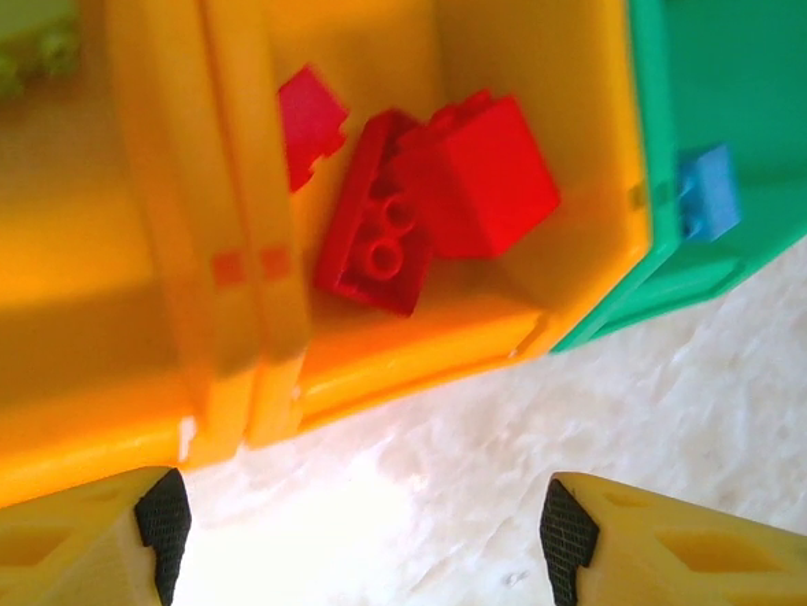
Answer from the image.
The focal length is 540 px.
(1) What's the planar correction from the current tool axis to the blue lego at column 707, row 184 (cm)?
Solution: The alignment correction needed for the blue lego at column 707, row 184 in the tool frame is 12.4 centimeters to the right and 2.5 centimeters up.
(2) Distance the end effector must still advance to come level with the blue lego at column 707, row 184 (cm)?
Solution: Around 12.2 centimeters to go.
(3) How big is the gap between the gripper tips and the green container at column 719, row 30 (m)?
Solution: About 0.257 meters straight-line.
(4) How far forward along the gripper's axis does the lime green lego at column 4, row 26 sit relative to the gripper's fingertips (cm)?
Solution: Around 6.9 centimeters to go.
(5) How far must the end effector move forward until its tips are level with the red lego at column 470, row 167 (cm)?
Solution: 8.8 centimeters along the approach axis.
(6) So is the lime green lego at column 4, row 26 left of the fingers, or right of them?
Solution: Left, judging by the image.
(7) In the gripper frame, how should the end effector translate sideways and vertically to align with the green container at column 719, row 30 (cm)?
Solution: You'd move 15.4 centimeters to the right and 7.5 centimeters up.
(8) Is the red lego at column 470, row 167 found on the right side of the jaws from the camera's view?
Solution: Yes.
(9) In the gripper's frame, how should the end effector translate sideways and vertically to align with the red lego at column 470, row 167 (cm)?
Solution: Aligning the claw with the red lego at column 470, row 167 in gripper coordinates takes 3.1 centimeters to the right and 3.8 centimeters up.
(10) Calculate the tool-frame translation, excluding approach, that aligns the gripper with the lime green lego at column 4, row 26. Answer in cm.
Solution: Aligning the claw with the lime green lego at column 4, row 26 in gripper coordinates takes 8.4 centimeters to the left and 7.4 centimeters up.
